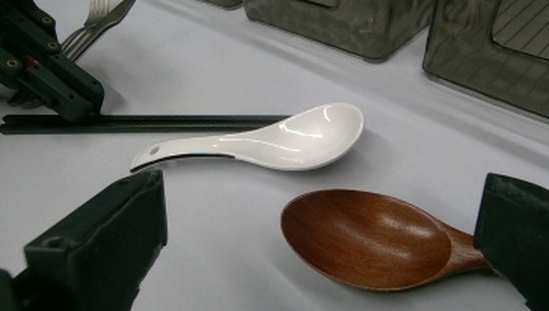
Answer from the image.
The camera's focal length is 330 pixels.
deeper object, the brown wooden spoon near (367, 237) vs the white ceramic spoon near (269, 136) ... The white ceramic spoon.
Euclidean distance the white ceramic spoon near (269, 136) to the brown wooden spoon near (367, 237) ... 8 centimetres.
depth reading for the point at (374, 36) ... 21 centimetres.
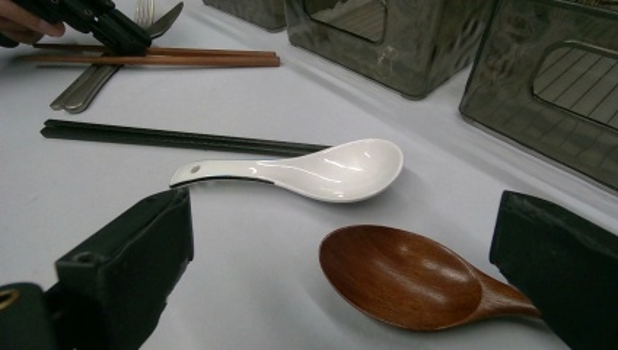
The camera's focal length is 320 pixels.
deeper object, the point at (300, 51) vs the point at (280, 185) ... The point at (300, 51).
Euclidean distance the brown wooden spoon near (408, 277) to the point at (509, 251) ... 6 centimetres.
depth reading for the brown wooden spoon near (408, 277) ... 13 centimetres.
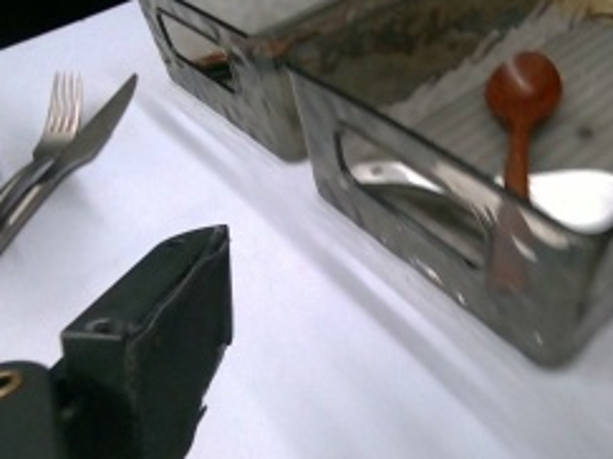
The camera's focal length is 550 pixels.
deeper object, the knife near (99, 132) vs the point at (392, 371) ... The knife near (99, 132).
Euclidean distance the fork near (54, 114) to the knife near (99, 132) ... 3 centimetres.
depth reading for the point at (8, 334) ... 26 centimetres.
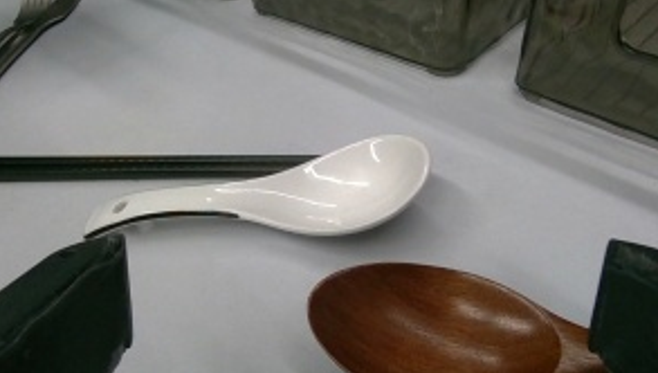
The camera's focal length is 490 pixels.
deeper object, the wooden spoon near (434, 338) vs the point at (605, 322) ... The wooden spoon near (434, 338).
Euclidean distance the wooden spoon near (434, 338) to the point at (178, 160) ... 13 centimetres.
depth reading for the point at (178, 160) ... 21 centimetres.
